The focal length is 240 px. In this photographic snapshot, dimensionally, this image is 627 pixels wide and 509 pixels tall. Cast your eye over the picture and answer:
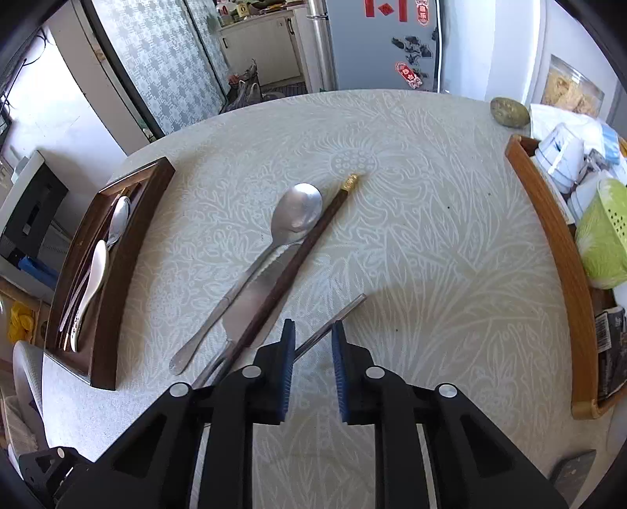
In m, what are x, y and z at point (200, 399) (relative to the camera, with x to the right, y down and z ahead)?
(-0.039, 0.047, 0.068)

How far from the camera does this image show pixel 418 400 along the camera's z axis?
65mm

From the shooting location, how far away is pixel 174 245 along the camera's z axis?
20.3 cm

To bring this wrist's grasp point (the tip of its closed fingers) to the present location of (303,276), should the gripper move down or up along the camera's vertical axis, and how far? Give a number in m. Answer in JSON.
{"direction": "up", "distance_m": 0.028}

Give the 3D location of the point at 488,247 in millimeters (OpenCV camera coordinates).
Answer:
(135, -13, 149)

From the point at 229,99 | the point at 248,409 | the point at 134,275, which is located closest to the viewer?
the point at 248,409

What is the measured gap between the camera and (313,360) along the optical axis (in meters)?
0.138

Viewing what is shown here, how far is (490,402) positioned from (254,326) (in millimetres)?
165

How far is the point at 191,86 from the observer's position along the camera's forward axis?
0.924 metres

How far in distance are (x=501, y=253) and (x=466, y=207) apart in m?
0.050

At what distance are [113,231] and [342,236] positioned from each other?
0.263 m

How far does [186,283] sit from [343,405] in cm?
16.3

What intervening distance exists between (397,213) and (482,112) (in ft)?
0.897

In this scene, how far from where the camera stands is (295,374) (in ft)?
0.445

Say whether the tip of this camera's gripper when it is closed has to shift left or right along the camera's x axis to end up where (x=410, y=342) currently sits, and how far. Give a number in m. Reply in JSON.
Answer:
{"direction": "right", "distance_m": 0.058}

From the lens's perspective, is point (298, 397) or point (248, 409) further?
point (298, 397)

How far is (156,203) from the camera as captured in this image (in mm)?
238

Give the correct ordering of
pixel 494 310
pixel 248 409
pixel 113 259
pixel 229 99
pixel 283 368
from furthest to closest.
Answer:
1. pixel 229 99
2. pixel 113 259
3. pixel 494 310
4. pixel 283 368
5. pixel 248 409

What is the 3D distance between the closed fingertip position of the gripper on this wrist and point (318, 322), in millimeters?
20

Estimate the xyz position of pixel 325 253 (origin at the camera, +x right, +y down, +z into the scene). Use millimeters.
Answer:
(9, -8, 171)

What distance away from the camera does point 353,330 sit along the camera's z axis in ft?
0.467

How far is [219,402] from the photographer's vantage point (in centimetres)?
6.1

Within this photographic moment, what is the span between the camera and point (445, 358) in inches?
4.83

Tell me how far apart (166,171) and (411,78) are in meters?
0.806

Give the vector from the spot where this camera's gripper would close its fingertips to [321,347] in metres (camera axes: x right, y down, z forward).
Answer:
(0.004, 0.014, 0.012)

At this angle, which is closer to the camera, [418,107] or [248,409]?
[248,409]

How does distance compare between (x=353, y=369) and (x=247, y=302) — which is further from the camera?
(x=247, y=302)
